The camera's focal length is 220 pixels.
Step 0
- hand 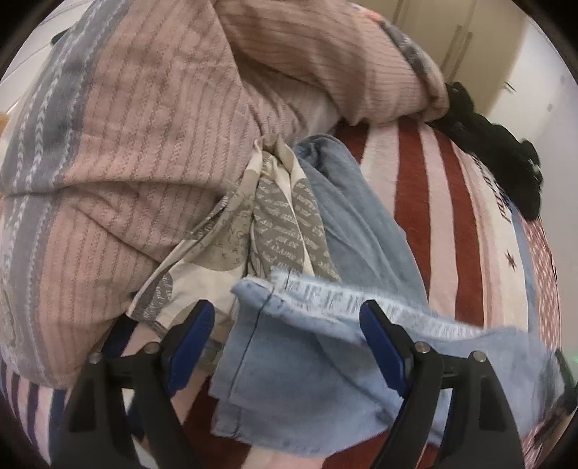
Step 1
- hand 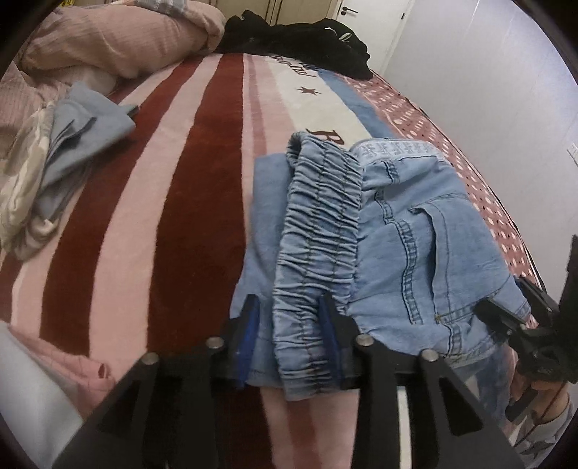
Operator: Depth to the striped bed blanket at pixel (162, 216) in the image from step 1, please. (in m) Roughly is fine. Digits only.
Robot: 0.17
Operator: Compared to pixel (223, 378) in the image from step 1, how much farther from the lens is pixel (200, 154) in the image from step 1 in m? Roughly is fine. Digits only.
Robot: 0.17
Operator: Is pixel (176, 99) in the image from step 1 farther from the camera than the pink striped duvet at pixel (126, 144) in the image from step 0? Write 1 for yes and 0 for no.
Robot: 1
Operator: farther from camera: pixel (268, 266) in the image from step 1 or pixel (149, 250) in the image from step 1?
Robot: pixel (149, 250) in the image from step 1
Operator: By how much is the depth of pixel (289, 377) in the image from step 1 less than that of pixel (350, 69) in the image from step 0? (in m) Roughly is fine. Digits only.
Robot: 0.12
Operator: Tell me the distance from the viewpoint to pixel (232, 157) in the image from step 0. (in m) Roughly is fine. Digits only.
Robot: 0.17
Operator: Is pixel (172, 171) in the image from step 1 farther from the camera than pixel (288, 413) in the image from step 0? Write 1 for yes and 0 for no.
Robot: 1
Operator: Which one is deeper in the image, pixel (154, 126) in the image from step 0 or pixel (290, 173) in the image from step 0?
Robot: pixel (290, 173) in the image from step 0
